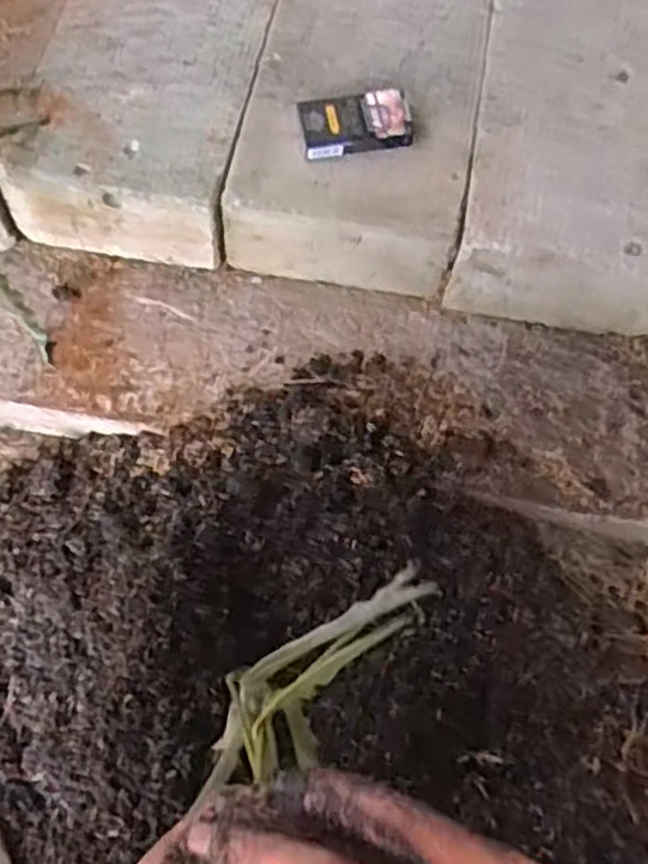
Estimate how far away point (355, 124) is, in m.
0.701
